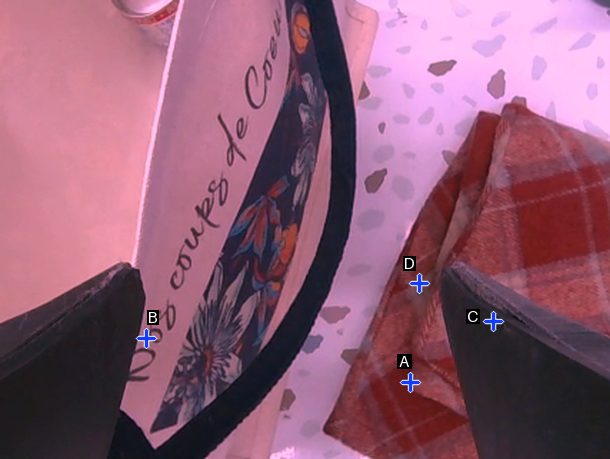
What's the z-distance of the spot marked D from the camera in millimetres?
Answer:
355 mm.
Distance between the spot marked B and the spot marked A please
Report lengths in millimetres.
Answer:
218 mm.
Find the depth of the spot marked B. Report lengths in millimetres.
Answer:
169 mm.
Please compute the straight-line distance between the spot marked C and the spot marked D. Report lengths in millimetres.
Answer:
247 mm.
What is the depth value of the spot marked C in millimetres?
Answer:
110 mm.
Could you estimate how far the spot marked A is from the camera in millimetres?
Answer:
346 mm.
